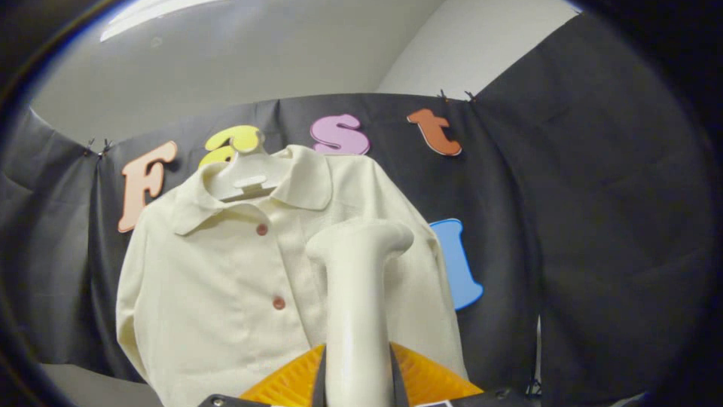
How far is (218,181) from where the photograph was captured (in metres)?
0.315

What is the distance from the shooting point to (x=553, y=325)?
0.586 metres

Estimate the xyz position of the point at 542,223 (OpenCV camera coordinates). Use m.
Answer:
(0.680, 0.055, 0.747)

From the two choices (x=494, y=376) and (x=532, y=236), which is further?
(x=532, y=236)

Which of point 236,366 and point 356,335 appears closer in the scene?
point 356,335

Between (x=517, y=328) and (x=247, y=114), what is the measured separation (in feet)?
4.215

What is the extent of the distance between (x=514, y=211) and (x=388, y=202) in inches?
25.78

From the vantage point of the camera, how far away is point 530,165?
833 millimetres

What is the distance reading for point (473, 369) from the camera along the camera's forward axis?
0.499 m

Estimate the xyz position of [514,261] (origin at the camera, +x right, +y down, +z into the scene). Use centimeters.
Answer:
(49.1, 19.2, 66.2)

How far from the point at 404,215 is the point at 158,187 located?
2.543ft

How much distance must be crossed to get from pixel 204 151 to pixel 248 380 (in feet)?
2.635

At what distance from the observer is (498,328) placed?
0.563 m

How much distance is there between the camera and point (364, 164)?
394mm

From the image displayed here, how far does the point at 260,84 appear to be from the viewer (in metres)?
1.855

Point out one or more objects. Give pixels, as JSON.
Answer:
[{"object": "white hanger", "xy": [242, 181]}]

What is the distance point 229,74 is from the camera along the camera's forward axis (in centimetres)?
158.1

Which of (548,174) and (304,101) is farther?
(304,101)
